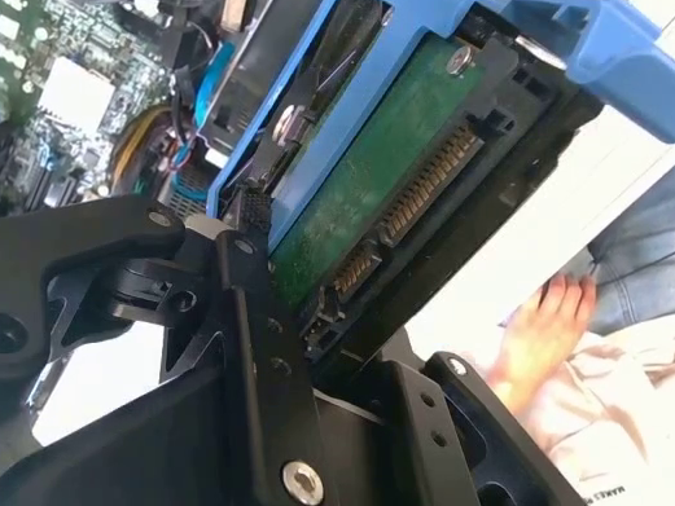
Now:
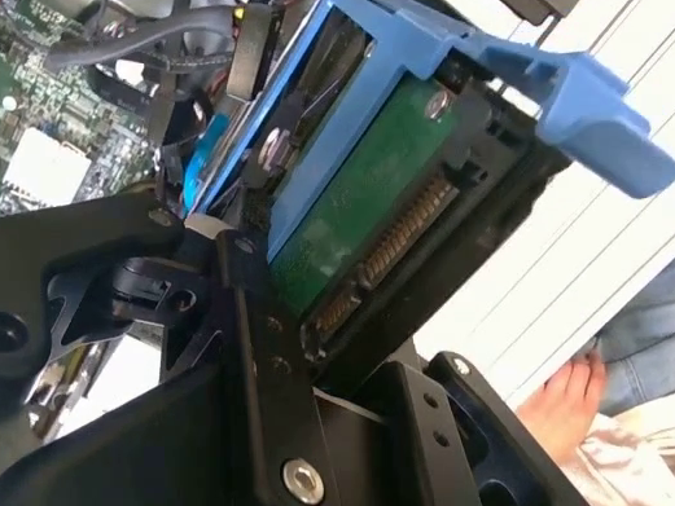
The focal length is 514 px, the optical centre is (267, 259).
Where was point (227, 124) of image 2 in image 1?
[234, 51]
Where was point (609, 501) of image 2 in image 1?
[588, 405]
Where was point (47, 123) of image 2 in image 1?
[74, 52]
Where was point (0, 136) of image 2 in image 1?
[34, 65]
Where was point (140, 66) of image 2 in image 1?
[155, 1]
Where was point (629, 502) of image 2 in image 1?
[606, 407]
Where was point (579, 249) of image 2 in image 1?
[565, 171]
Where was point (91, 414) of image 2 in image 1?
hidden
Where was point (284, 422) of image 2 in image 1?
on the gripper
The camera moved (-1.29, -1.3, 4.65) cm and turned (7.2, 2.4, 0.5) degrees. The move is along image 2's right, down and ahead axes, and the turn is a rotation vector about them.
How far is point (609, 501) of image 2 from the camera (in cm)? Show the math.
In image 1: (588, 405)
Lens distortion: small
Corrected for the turn = (588, 405) rotated by (-7.2, -2.4, -0.5) degrees = (574, 470)
Disparity in x = 574 - 609 = -35 px
Pixels from centre = 574 - 267 = 307 px
Depth = (focal length * move right - pixels from centre * move ahead) / disparity = (514 * (-1.29) - 307 * 4.65) / (-35) = (-663.06 - 1427.55) / (-35) = -2090.61 / (-35) = 59.7 cm
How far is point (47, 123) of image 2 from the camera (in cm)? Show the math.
In image 1: (74, 52)
Lens distortion: small
Corrected for the turn = (74, 52) rotated by (-7.2, -2.4, -0.5) degrees = (56, 123)
Disparity in x = 56 - 47 = 9 px, too small to triangulate
Depth by eye ~ 32.8 cm
